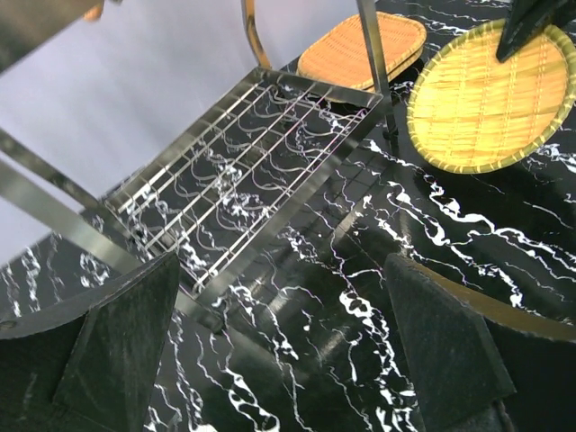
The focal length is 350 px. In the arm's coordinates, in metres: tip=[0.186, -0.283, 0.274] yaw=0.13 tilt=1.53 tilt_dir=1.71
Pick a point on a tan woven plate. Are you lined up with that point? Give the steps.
Tan woven plate: pixel (481, 112)
Going straight down, the gripper lands at: (372, 394)
Offset right in the image ≈ 0.177 m
Offset up in the image ≈ 0.276 m
Image right, in the arm's axes = (cos(yaw), sin(yaw)) = (cos(0.13), sin(0.13)) = (0.992, 0.130)
Image up, in the arm's axes = (-sin(yaw), cos(yaw)) = (-0.130, 0.992)
Move = offset right * image right + offset up * image up = 0.177 * (0.992, 0.130) + 0.276 * (-0.130, 0.992) = (0.140, 0.297) m
Target = tip + move = (0.186, -0.283) + (0.140, 0.297) = (0.326, 0.014) m
Length of the move = sqrt(0.140^2 + 0.297^2) = 0.328 m
Lined up (within 0.02 m)? 0.328 >= 0.02, so no
